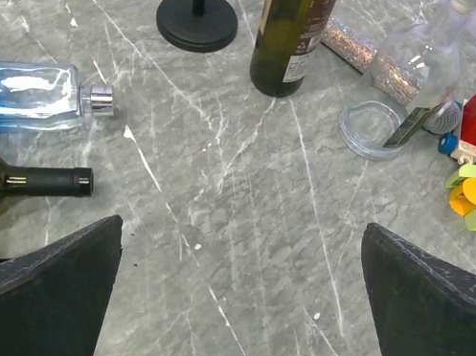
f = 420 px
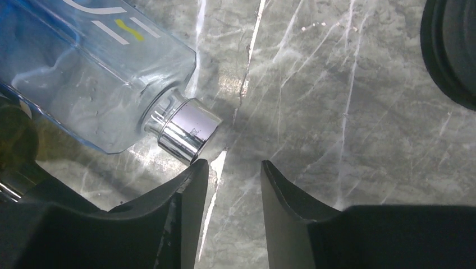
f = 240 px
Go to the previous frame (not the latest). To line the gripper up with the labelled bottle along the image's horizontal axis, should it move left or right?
right
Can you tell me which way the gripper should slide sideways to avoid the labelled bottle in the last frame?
right
